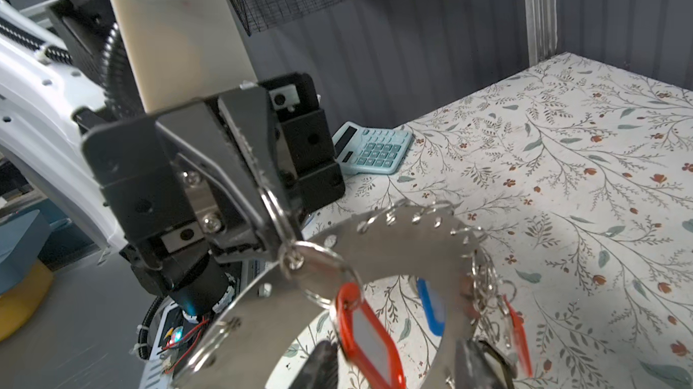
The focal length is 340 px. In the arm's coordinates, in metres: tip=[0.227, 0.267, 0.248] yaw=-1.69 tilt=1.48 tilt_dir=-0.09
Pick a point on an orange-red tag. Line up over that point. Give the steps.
Orange-red tag: at (351, 313)
Spot straight below the gripper: (398, 370)
Gap right in the image ≈ -0.009 m
Gap up in the image ≈ 0.007 m
Image right, in the arm's axes = (cos(yaw), sin(yaw)) = (cos(-1.69), sin(-1.69)) = (-0.119, -0.993)
Image up, in the arm's axes = (-sin(yaw), cos(yaw)) = (0.993, -0.119)
Move = gap right × image right + gap up × image up = -0.009 × (-0.119, -0.993) + 0.007 × (0.993, -0.119) = (0.008, 0.008) m
New position = tip + move = (0.227, 0.267) + (0.008, 0.008) = (0.235, 0.275) m
Length of the move = √(0.008² + 0.008²) = 0.011 m
Lined up before the move (within 0.02 m)? 0.011 < 0.02, so yes
